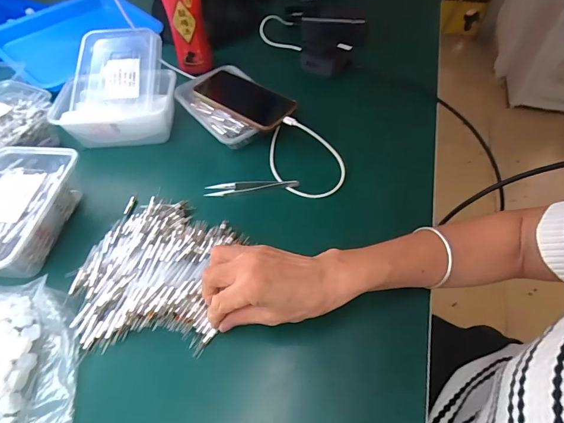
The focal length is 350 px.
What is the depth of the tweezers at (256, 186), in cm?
47.8
